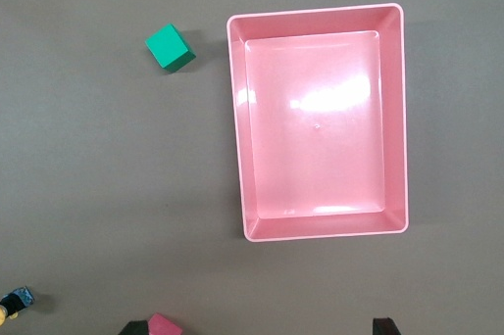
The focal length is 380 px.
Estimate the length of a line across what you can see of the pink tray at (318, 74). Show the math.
Physical span ≈ 32.4 cm
Edges: (314, 10), (328, 235)
Apparent span = √((328 − 314)² + (235 − 10)²) = 225 px
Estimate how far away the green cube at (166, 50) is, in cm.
56.5
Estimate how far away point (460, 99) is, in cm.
61.2
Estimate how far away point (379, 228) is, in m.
0.578
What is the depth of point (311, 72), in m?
0.613
